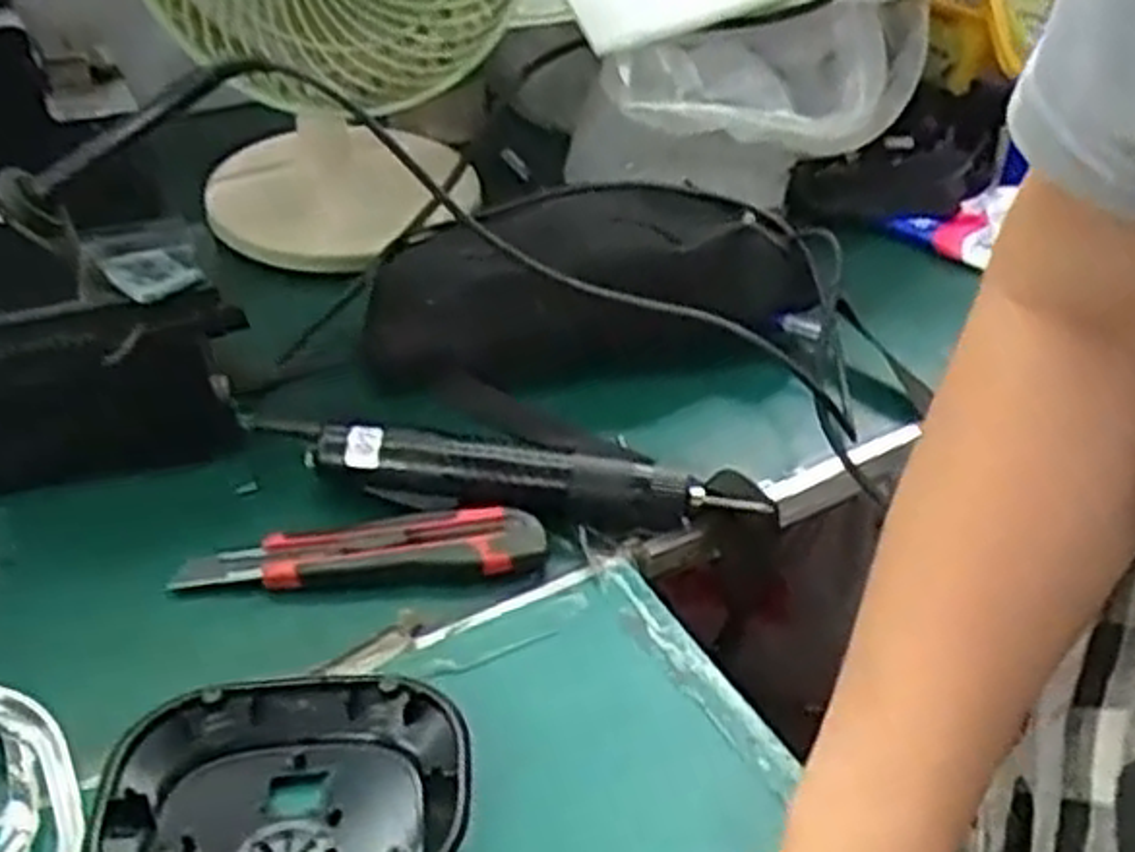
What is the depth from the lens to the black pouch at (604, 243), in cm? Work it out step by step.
Opposite edges: (359, 348), (803, 262)
Actual span parallel to the image plane ≈ 27.8 cm
Span in the image = √((803 − 359)² + (348 − 262)²) = 452 px
Focal length ≈ 1190 px
Depth = focal length × actual span / span in the image = 1190 × 27.8 / 452 = 73.2 cm
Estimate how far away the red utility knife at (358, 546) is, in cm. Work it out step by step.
Opposite edges: (179, 567), (548, 543)
Actual span parallel to the image plane ≈ 18.6 cm
Span in the image = √((548 − 179)² + (567 − 543)²) = 370 px
Depth = focal length × actual span / span in the image = 1190 × 18.6 / 370 = 59.8 cm
